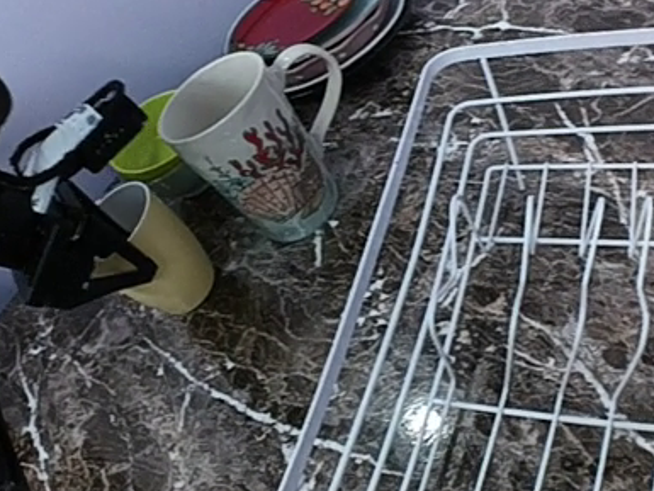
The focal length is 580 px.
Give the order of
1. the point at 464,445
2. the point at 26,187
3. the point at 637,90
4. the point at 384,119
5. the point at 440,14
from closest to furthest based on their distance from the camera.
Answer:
the point at 464,445
the point at 26,187
the point at 637,90
the point at 384,119
the point at 440,14

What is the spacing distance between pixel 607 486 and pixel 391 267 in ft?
0.705

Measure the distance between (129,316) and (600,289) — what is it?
0.403m

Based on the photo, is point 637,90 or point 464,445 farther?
point 637,90

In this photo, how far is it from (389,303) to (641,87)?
0.253 metres

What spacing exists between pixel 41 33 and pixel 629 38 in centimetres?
62.8

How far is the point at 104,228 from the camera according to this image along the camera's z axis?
369mm

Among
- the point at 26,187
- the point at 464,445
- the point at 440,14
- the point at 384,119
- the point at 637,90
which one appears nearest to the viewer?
the point at 464,445

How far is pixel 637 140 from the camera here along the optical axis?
0.376m

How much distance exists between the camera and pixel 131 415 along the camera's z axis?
44.8 cm

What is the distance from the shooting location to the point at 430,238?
41.7 cm

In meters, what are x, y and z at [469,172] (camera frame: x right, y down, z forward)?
(0.109, -0.055, 0.434)

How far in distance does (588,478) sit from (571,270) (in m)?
0.132

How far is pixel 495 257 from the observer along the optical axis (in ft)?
1.251

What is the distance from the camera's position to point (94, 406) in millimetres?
475

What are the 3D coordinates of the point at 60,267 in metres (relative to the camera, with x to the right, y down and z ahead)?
(-0.170, 0.015, 0.345)

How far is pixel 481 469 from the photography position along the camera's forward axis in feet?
0.988

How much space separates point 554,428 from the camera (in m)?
0.279

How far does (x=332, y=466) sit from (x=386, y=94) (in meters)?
0.342

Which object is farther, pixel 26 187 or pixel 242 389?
pixel 242 389

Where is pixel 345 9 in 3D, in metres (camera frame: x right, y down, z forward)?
(0.021, -0.233, 0.545)

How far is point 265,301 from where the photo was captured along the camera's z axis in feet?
1.496

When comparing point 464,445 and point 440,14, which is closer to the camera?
point 464,445
